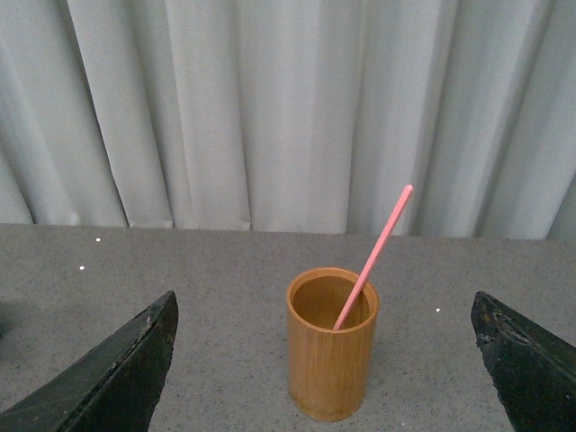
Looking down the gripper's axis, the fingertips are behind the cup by 12.5 centimeters.
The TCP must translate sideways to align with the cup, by 2.6 centimeters to the right.
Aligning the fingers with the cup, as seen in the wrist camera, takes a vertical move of 18.3 centimeters down.
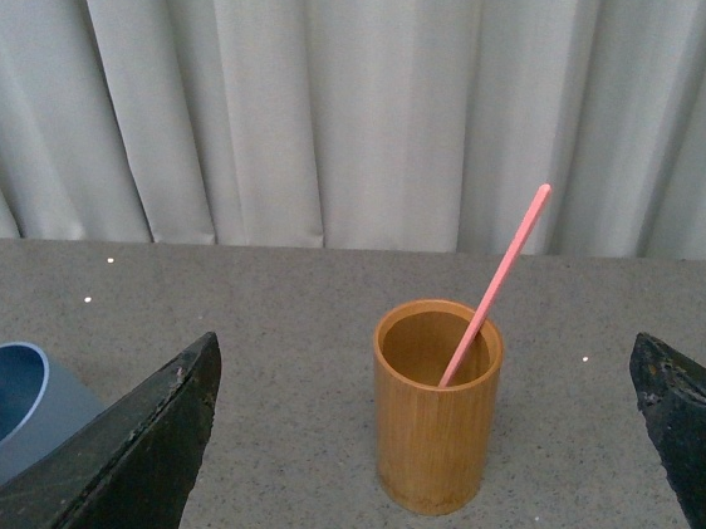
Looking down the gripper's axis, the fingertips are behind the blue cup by 14.5 centimeters.
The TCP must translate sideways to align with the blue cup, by 22.4 centimeters to the left.
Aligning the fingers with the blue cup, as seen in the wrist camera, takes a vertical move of 18.5 centimeters down.
